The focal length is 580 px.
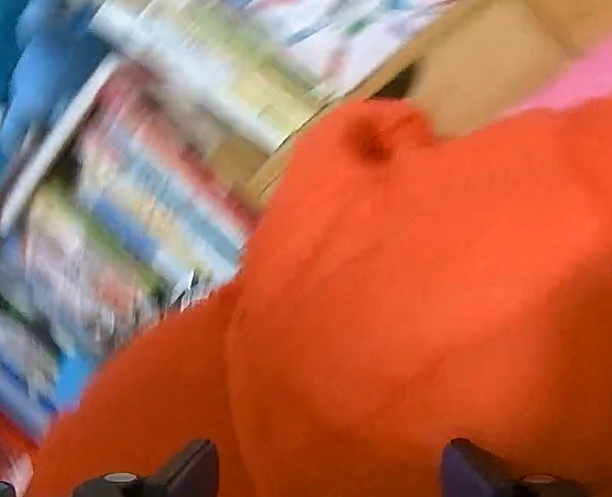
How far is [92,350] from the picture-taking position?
53.3cm

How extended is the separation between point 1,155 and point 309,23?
317mm

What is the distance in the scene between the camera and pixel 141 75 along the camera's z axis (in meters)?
0.458

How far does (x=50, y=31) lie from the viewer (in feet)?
1.462

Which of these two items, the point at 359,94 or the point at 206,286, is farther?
the point at 206,286

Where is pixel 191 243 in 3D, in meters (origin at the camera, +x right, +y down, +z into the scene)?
(-0.100, -0.005, 0.511)

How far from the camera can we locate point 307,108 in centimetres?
47.6

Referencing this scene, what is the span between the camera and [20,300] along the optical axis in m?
0.530

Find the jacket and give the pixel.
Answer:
(595, 306)

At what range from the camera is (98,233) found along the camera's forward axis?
521 mm

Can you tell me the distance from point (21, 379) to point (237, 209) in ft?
0.978

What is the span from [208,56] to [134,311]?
0.787 ft

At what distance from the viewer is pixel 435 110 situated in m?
0.391

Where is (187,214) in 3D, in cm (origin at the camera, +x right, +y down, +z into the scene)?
(-10.1, -3.0, 49.8)

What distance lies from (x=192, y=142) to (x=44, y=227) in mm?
178

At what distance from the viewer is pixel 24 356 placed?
1.768 feet

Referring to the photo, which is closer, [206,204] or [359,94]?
[359,94]
